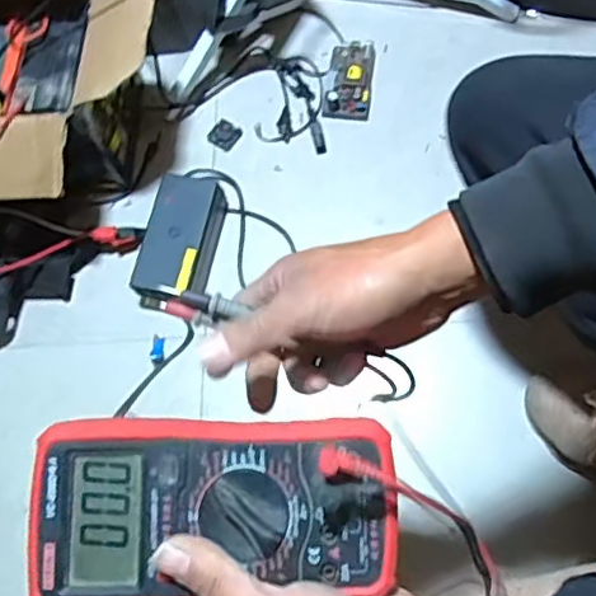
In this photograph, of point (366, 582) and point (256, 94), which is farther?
point (256, 94)

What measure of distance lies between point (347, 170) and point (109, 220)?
337 mm

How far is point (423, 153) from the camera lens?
997 mm

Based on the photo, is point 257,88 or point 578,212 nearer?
point 578,212

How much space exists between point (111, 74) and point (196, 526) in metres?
0.587

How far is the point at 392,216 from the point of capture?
1.004 metres

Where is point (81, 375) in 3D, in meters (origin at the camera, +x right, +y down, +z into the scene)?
(-0.272, 0.093, 0.950)

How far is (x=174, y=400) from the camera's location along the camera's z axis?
93.1cm

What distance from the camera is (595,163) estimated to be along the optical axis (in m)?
0.336

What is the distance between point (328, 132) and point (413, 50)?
0.604 feet

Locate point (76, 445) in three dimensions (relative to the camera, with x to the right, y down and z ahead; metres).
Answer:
(-0.110, 0.072, 0.381)

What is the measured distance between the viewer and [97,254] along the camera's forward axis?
977 mm

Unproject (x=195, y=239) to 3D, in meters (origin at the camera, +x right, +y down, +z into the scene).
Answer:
(-0.129, -0.077, 0.911)

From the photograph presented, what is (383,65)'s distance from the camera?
1012 millimetres

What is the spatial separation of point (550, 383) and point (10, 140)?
0.684m

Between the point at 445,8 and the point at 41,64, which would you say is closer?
the point at 41,64

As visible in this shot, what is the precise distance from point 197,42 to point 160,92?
97mm

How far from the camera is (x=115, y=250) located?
3.197ft

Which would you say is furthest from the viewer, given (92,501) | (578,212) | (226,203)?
(226,203)

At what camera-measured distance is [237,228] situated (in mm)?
970

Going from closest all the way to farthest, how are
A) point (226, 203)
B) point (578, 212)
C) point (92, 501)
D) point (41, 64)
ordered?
point (578, 212), point (92, 501), point (41, 64), point (226, 203)

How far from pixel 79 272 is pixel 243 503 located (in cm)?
66.3

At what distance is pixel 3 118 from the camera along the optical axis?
0.837 metres
